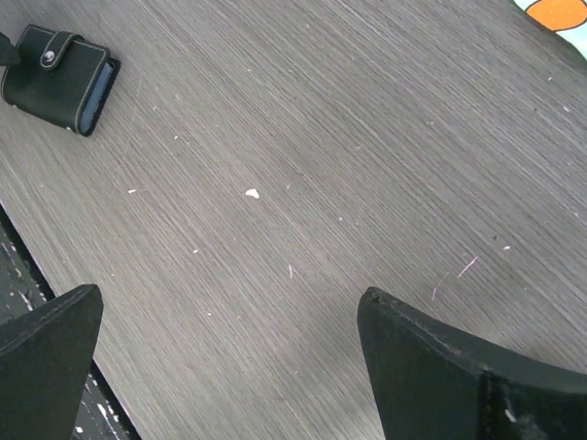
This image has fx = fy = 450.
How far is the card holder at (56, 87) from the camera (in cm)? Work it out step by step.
Real size ~ 7.9 cm
Edges: (41, 119), (77, 34)
Size in pixels = sqrt((77 - 41)**2 + (119 - 34)**2) = 92 px
Depth = focal length * real size / size in pixels = 450 * 7.9 / 92 = 38.6 cm
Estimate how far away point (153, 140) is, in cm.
36.8
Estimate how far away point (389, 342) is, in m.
0.120
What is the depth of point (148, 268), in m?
0.359
